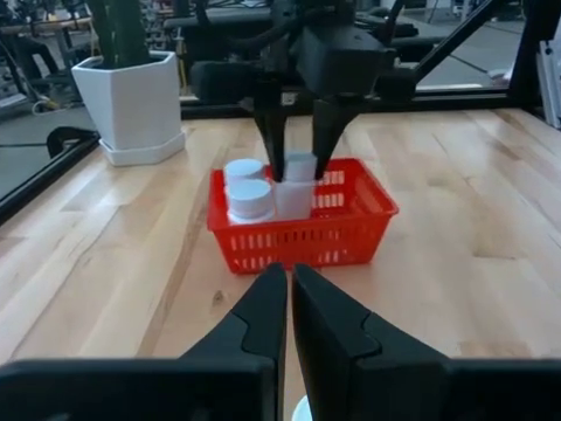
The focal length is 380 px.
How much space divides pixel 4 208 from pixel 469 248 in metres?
0.51

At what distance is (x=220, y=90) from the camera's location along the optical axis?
0.28 metres

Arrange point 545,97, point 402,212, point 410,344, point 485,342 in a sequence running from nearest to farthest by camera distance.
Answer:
1. point 410,344
2. point 485,342
3. point 402,212
4. point 545,97

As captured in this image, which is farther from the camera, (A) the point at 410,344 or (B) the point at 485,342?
(B) the point at 485,342

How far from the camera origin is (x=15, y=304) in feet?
1.02

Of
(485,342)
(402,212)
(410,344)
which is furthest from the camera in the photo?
(402,212)

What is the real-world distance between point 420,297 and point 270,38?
0.23m

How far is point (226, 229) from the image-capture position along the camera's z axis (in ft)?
0.97

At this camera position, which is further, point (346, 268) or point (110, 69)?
point (110, 69)

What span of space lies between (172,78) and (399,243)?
38.9 centimetres

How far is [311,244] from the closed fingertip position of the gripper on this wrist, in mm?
210

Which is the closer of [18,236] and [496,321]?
[496,321]

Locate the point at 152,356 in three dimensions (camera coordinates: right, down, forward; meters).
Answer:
(-0.092, 0.104, 0.264)

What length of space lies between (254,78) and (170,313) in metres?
0.20

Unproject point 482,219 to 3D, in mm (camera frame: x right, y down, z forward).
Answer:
(208, 9, 406)

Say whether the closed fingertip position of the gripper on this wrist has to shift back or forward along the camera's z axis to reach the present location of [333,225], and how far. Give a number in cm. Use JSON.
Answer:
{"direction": "forward", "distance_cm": 19.9}

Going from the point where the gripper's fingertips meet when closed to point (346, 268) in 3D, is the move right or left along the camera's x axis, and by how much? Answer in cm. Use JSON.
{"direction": "right", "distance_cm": 5.6}

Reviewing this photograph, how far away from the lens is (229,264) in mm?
320

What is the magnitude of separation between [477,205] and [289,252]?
0.24 m

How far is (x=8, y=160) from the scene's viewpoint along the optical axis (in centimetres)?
251.5

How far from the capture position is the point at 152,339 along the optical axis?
0.28m

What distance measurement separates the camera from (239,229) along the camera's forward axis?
0.30 m

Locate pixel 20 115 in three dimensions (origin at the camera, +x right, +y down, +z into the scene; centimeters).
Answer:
(-244.1, -89.6, 337.6)

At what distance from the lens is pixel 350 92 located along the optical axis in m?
0.25

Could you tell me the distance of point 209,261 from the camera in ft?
1.17

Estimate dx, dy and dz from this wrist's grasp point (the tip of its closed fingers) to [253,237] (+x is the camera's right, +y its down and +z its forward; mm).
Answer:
(-25, 2, 195)

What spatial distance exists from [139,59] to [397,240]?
41.0 cm
